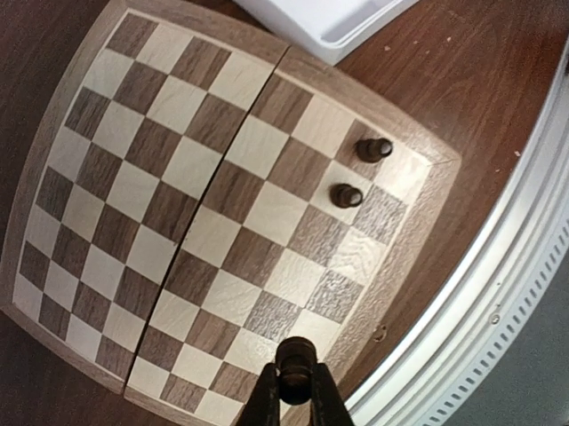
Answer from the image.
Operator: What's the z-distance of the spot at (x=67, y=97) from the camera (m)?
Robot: 0.158
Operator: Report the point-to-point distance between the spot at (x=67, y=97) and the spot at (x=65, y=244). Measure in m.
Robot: 0.105
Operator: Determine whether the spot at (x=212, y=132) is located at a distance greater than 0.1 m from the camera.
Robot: Yes.
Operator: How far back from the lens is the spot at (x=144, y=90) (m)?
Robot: 0.163
